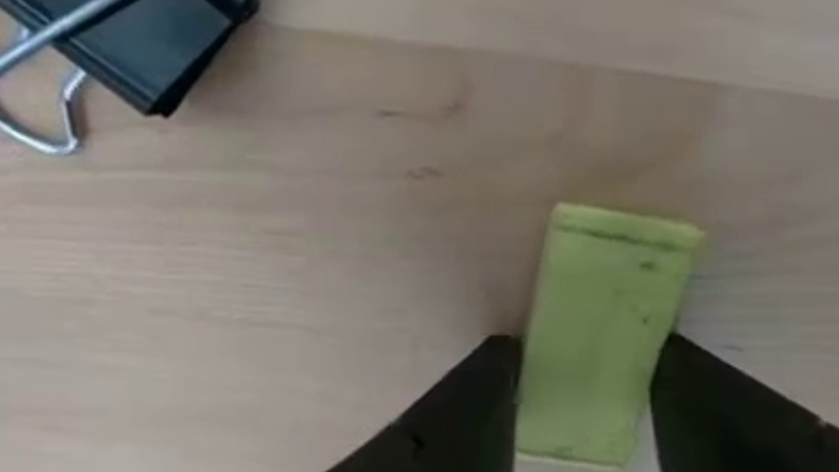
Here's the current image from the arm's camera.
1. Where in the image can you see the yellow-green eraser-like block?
[603, 336]
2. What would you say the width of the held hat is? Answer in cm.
Not in frame
